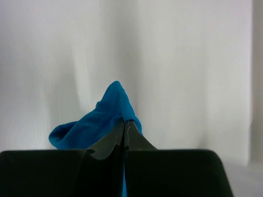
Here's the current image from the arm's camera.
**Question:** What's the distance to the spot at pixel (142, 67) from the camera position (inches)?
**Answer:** ~13.4 inches

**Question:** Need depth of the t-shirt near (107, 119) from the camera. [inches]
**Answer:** ~6.2 inches

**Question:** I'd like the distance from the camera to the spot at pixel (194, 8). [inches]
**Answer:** ~15.5 inches

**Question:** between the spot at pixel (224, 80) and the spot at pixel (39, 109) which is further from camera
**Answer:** the spot at pixel (224, 80)

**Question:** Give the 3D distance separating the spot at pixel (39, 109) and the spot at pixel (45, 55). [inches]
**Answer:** ~3.5 inches

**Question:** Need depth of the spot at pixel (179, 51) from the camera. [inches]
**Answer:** ~15.0 inches

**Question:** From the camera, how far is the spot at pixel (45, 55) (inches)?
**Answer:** ~10.2 inches

